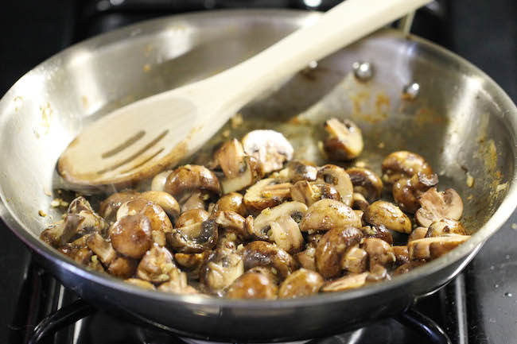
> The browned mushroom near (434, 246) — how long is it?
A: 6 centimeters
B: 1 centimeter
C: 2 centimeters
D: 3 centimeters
D
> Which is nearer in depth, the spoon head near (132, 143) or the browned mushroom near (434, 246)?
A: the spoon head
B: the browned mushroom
B
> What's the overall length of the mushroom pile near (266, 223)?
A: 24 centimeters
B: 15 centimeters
A
